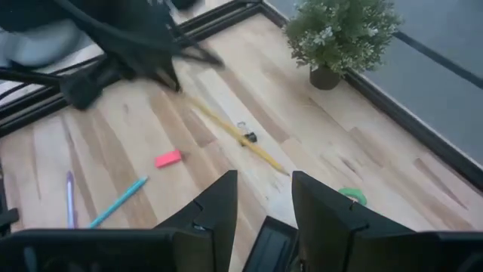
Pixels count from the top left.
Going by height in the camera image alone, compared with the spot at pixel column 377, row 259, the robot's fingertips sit higher.
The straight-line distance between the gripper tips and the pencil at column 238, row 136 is 39.8 centimetres.
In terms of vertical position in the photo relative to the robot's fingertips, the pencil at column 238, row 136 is further up.
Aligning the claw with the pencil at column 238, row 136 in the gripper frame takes 2.0 centimetres to the left and 12.0 centimetres down.
